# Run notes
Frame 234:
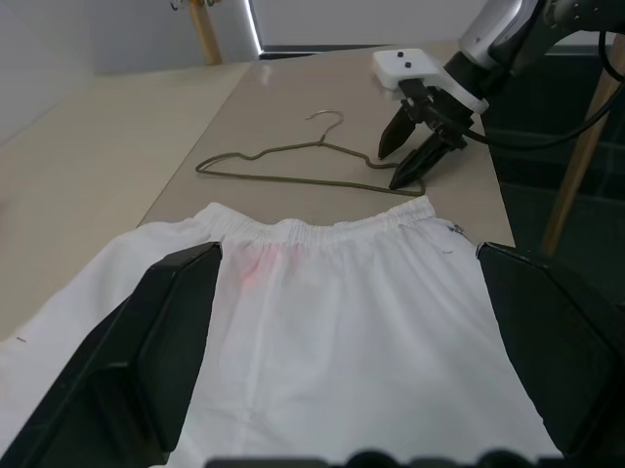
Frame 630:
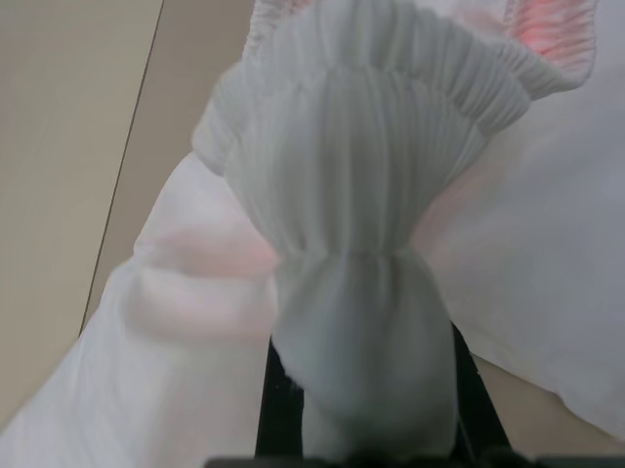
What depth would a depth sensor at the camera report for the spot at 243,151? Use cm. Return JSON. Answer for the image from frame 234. {"answer_cm": 50.1}
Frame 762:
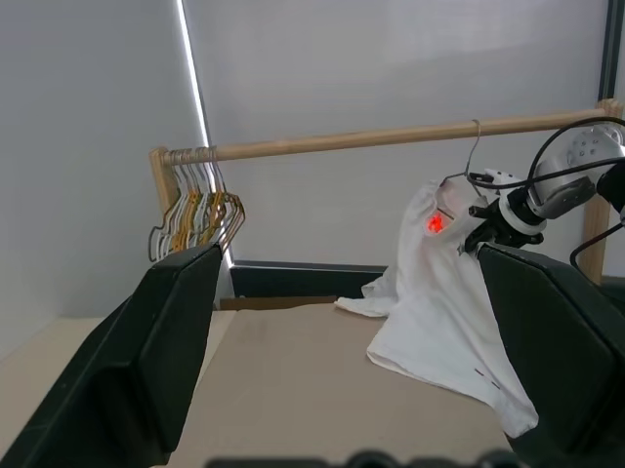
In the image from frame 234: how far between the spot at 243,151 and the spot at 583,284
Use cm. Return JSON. {"answer_cm": 46.6}
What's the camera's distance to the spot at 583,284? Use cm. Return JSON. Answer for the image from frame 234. {"answer_cm": 7.1}
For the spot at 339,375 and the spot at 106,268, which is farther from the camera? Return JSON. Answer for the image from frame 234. {"answer": "spot at 106,268"}
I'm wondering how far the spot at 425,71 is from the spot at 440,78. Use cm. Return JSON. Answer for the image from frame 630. {"answer_cm": 0.4}
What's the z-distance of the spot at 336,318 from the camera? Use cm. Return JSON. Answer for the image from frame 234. {"answer_cm": 28.1}
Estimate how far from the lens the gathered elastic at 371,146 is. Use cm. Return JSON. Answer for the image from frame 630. {"answer_cm": 6.6}
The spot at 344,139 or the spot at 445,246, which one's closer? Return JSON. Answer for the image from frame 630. {"answer": "spot at 344,139"}
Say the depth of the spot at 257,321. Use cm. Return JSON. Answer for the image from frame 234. {"answer_cm": 28.7}
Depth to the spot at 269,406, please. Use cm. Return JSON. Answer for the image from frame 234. {"answer_cm": 24.2}
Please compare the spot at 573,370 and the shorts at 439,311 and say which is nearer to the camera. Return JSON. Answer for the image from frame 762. {"answer": "spot at 573,370"}
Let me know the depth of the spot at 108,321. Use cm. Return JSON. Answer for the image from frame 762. {"answer_cm": 6.8}
